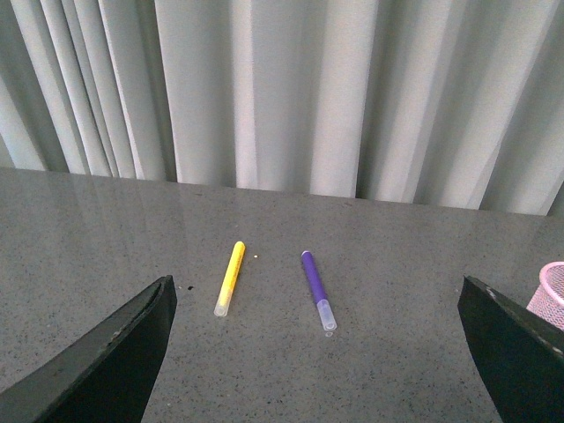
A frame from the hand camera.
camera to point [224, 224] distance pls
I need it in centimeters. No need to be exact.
58 cm
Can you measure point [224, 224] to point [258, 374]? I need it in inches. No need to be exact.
11 in
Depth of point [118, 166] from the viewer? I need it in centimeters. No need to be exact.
69 cm
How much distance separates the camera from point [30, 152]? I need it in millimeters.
703 mm
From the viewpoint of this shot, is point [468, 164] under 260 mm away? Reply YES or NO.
NO
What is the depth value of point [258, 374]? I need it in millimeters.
346 mm
